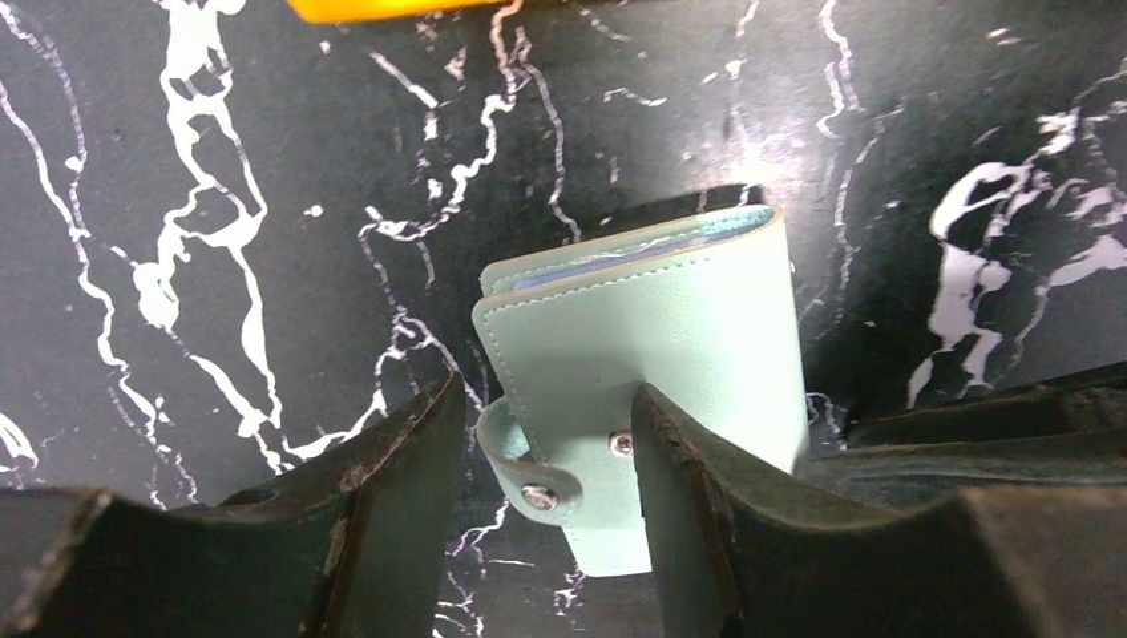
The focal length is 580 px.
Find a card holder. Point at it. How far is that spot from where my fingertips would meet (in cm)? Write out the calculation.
Where the fingertips would meet: pixel (543, 393), depth ≈ 14.9 cm
Card holder: pixel (655, 305), depth ≈ 13.6 cm
Forward = object depth - fingertip depth = 13.6 - 14.9 = -1.3 cm
Right of the fingertips ≈ 2.7 cm
Down from the fingertips ≈ -2.2 cm
Straight-line distance = sqrt(forward^2 + right^2 + down^2) = sqrt((-1.3)^2 + 2.7^2 + (-2.2)^2) = 3.7 cm
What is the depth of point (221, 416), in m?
0.182
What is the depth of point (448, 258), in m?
0.152
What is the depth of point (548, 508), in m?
0.144
